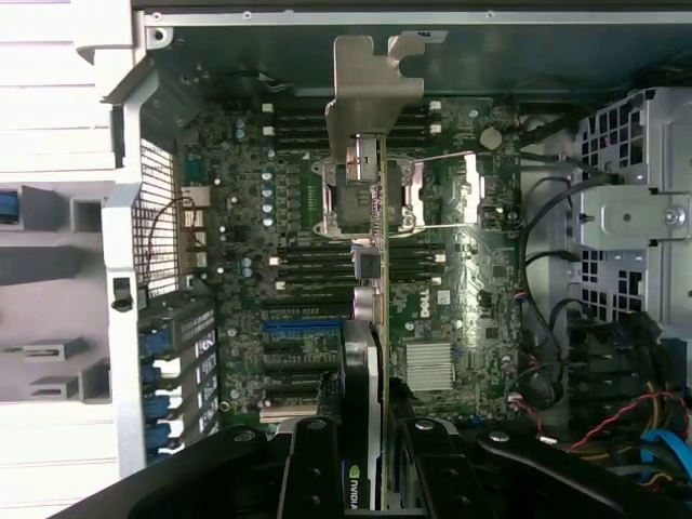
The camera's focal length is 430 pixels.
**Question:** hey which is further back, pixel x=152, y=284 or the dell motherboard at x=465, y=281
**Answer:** dell motherboard at x=465, y=281

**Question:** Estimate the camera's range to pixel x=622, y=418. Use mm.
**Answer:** 323

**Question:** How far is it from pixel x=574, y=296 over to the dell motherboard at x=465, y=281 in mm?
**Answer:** 116

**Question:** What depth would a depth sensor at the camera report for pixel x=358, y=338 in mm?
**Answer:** 146

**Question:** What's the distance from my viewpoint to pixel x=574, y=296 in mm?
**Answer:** 416

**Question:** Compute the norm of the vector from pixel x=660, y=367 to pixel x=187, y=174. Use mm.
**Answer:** 413

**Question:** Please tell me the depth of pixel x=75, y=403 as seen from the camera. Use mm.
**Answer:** 410

